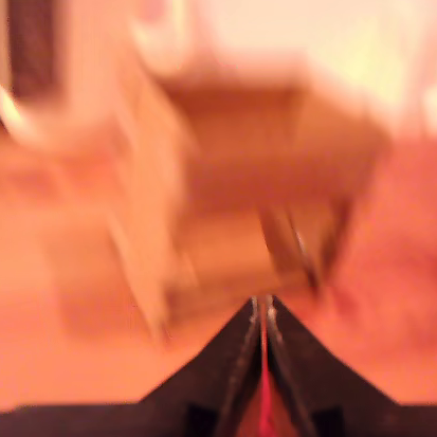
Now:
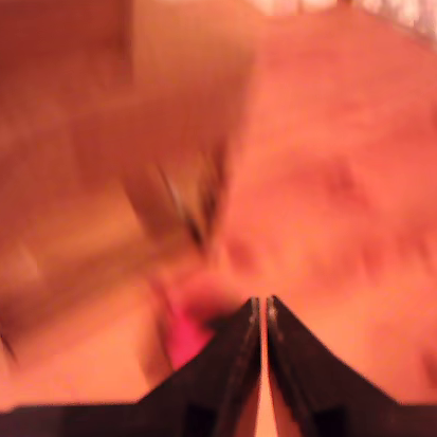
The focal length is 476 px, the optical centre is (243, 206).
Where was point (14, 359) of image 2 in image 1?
[165, 338]
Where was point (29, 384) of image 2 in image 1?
[174, 358]
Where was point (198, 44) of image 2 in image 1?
[342, 127]
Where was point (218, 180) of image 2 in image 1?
[340, 231]
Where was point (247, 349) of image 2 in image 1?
on the gripper
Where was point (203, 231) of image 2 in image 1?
[320, 276]
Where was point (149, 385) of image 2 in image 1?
hidden
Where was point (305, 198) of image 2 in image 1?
[408, 273]
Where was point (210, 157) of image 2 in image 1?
[338, 208]
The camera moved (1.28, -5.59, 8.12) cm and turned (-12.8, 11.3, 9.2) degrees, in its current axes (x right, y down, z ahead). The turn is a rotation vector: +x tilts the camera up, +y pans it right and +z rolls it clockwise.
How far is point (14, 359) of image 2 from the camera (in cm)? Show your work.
In image 1: (165, 338)
Lens distortion: small
Corrected for the turn = (165, 338) rotated by (12.8, -11.3, -9.2) degrees = (84, 251)
Disparity in y = 251 - 359 = -108 px
Pixels from centre = 251 - 206 = 45 px
Depth = (focal length * move down - pixels from centre * move ahead) / disparity = (476 * (-5.59) - 45 * 8.12) / (-108) = (-2660.84 - 365.4) / (-108) = -3026.24 / (-108) = 28.0 cm
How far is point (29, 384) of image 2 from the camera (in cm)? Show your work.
In image 1: (174, 358)
Lens distortion: small
Corrected for the turn = (174, 358) rotated by (12.8, -11.3, -9.2) degrees = (97, 267)
Disparity in y = 267 - 384 = -117 px
Pixels from centre = 267 - 206 = 61 px
Depth = (focal length * move down - pixels from centre * move ahead) / disparity = (476 * (-5.59) - 61 * 8.12) / (-117) = (-2660.84 - 495.32) / (-117) = -3156.16 / (-117) = 27.0 cm
